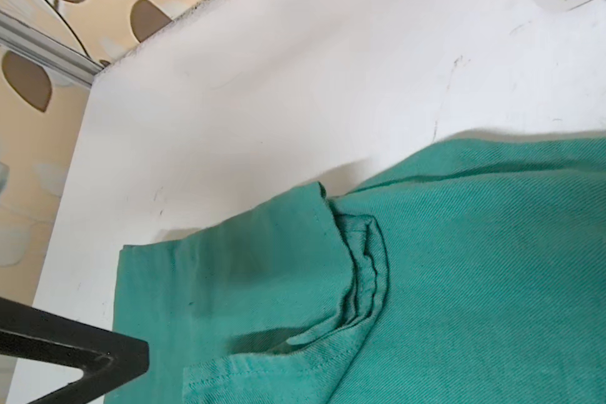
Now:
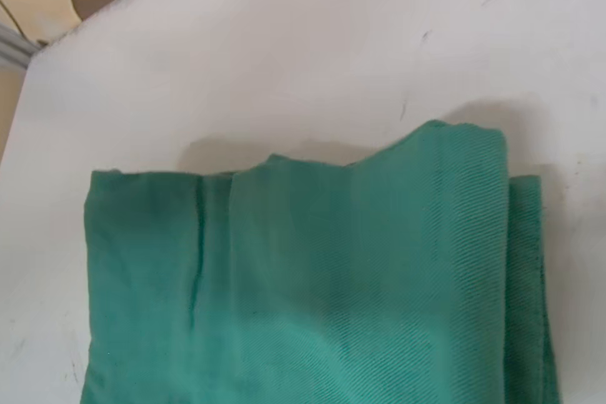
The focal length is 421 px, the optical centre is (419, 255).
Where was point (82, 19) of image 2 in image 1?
[140, 41]
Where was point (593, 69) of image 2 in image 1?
out of view
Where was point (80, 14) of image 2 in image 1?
[138, 36]
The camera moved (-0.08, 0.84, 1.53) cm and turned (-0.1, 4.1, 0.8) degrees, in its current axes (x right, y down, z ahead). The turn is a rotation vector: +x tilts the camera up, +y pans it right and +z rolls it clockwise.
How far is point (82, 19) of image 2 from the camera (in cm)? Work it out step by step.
Match in image 1: (140, 41)
Lens distortion: small, but non-square pixels can throw off triangulation
Depth by eye: about 55.1 cm
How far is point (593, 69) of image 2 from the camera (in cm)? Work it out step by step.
Match in image 1: out of view, so can't triangulate
Depth by eye: about 21.3 cm
